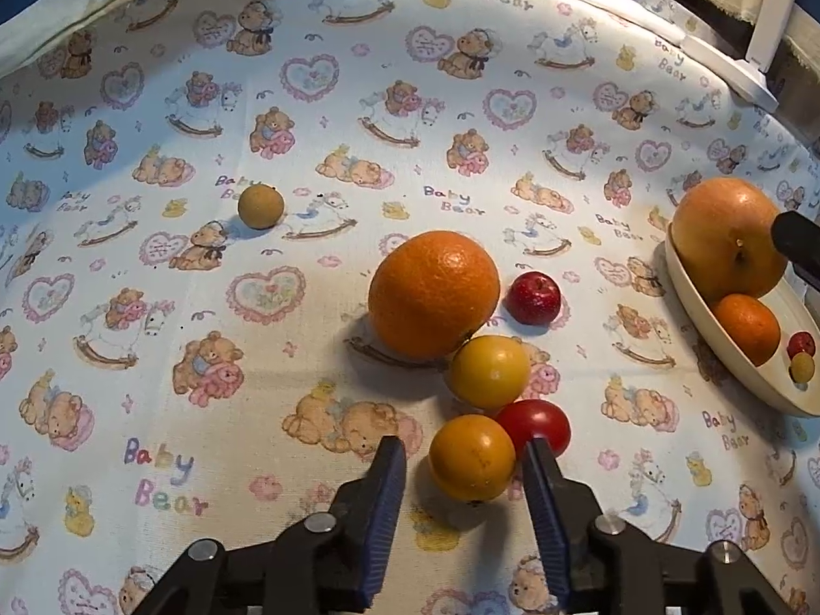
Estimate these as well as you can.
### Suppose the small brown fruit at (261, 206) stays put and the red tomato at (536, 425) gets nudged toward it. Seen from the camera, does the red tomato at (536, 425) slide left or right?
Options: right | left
left

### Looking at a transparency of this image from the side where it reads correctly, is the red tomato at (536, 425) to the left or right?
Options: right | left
right

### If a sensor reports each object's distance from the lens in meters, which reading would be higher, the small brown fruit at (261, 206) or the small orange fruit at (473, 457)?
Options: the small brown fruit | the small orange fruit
the small brown fruit

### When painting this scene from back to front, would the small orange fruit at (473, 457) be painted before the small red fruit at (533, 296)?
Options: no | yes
no

